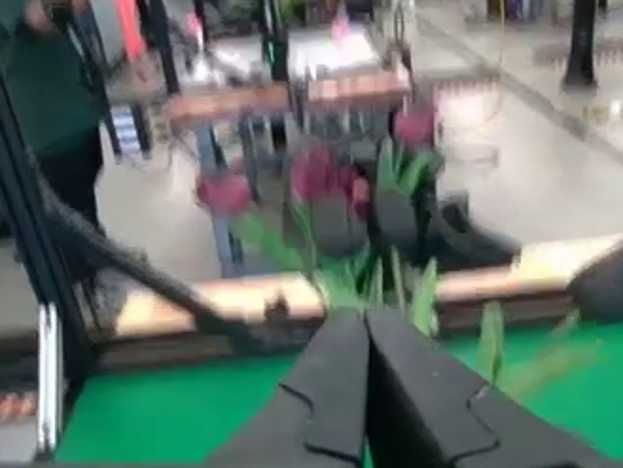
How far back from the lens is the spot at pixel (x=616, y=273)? Roughly 30.6 centimetres.
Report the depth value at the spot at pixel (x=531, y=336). About 73.8 centimetres.
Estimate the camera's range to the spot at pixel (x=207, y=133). It's about 199.6 centimetres away.
